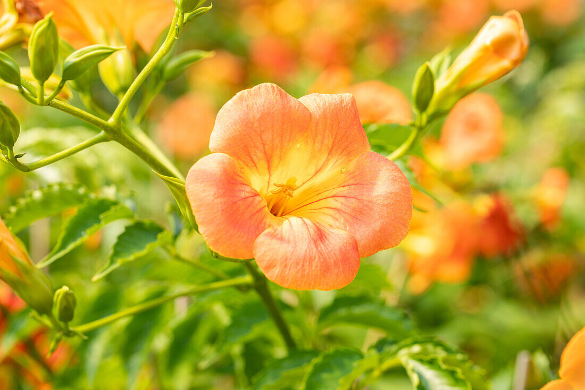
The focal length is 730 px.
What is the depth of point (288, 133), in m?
0.208
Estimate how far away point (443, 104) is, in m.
0.266
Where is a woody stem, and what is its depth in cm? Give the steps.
Location: (270, 304)
Edges: (248, 262), (293, 348)
Size in the image = sqrt((293 - 248)**2 + (348 - 262)**2) = 97 px
Real size ~ 3.3 cm
Depth = focal length * real size / size in the image = 730 * 3.3 / 97 = 24.8 cm
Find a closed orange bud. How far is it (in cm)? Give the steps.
Location: (483, 59)
Edges: (428, 111), (522, 22)
Size in the image = sqrt((522 - 428)**2 + (111 - 22)**2) = 129 px
Real size ~ 4.7 cm
Depth = focal length * real size / size in the image = 730 * 4.7 / 129 = 26.6 cm
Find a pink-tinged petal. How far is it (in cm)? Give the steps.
Location: (364, 203)
Edges: (286, 210), (411, 205)
Size in the image = sqrt((411 - 286)**2 + (210 - 205)**2) = 125 px
Real size ~ 3.6 cm
Depth = focal length * real size / size in the image = 730 * 3.6 / 125 = 21.0 cm
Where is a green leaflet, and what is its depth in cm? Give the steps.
Location: (366, 315)
Edges: (324, 308), (413, 325)
Size in the image = sqrt((413 - 324)**2 + (325 - 308)**2) = 91 px
Real size ~ 3.3 cm
Depth = focal length * real size / size in the image = 730 * 3.3 / 91 = 26.5 cm
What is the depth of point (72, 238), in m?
0.233
